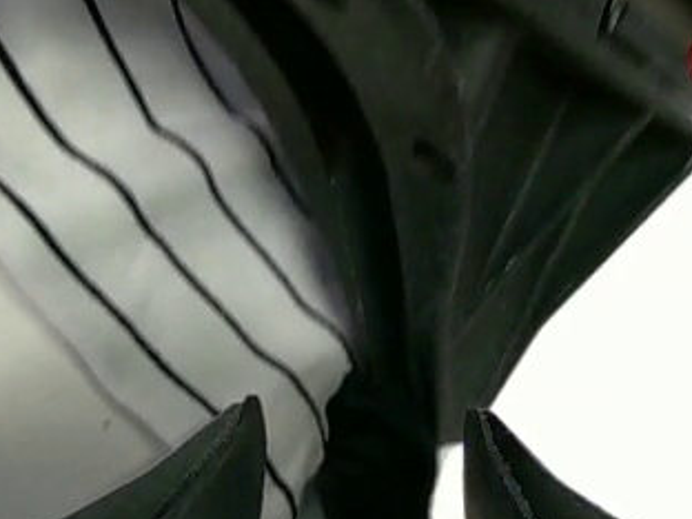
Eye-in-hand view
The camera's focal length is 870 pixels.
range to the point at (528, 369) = 0.231 metres
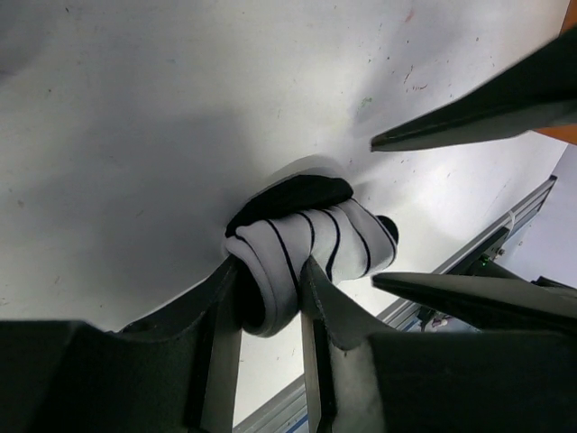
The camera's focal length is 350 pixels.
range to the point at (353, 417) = 0.046 metres
